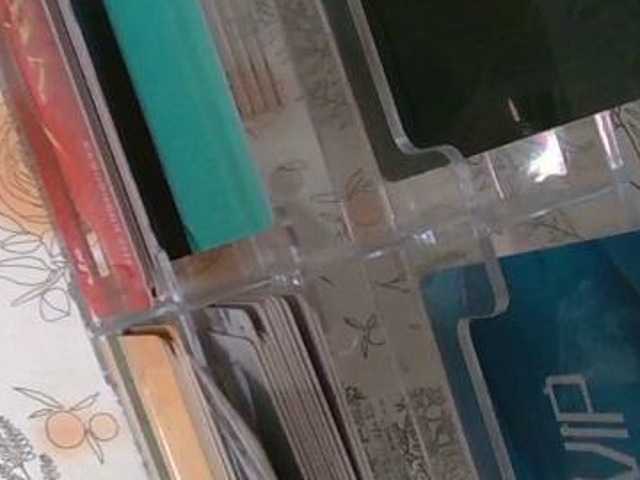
(1) what is distance between the point at <472, 203> and the point at <356, 121>
Use centimetres. Just the number.
Solution: 4.0
(2) Using depth, how far is the point at <45, 464> from the point at <120, 72> in centimetres? Just the number.
Solution: 11.8
(3) So how far is the point at <201, 287> from the point at <139, 239> in centimetres? Just the number.
Solution: 1.6
